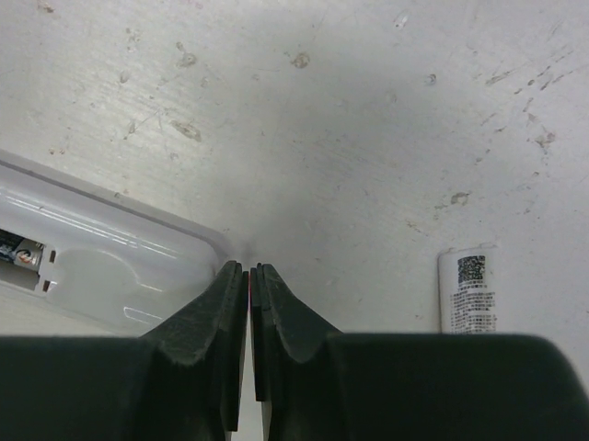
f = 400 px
To push the remote control aside, should the gripper travel along the right or left part of the frame?
Answer: Left
Moving the remote control the least distance sideways to touch a side border, which border, left or right, would it touch?
Answer: Left
